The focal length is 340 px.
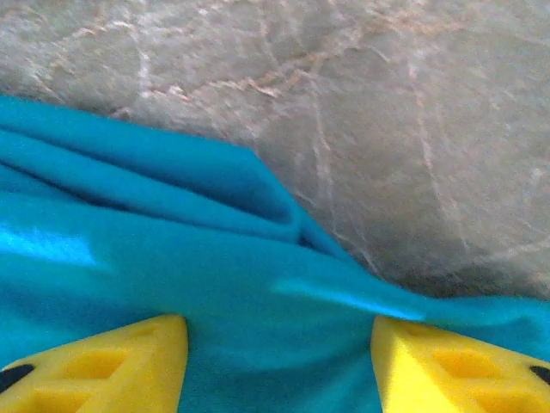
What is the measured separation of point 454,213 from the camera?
0.083 meters

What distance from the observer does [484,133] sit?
0.075 m

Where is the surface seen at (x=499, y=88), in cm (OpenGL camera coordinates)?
(4.7, 2.5, -7.1)

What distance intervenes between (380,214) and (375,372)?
0.044 m

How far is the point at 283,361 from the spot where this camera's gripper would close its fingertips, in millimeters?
11

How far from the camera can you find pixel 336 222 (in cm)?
8.7

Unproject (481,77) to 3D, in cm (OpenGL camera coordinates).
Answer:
(4.3, 2.7, -7.1)

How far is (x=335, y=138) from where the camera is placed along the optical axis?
0.259 ft

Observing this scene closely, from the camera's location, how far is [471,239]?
0.085 meters

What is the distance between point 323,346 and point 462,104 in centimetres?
7.0

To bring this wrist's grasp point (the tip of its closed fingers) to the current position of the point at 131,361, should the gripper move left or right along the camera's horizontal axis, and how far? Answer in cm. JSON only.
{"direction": "left", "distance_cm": 3.0}

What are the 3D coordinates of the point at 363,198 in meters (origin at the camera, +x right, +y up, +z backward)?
(0.021, 0.001, -0.084)

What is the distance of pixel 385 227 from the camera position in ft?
0.283

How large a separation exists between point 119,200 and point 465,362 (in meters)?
0.084

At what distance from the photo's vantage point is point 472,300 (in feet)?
0.277

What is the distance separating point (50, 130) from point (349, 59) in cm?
7.0

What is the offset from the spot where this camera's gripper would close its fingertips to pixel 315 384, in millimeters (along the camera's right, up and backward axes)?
(11, -18, -6)

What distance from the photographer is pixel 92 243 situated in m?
0.072

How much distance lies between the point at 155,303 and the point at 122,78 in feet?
0.182

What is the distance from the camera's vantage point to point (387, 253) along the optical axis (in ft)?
0.292

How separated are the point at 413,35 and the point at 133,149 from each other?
0.218 ft

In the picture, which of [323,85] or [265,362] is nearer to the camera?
[323,85]

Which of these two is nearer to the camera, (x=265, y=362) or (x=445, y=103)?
(x=445, y=103)

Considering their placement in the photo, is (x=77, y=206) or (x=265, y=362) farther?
(x=265, y=362)

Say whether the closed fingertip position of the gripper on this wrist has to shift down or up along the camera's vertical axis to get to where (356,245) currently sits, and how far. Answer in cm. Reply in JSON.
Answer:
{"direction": "up", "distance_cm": 2.4}
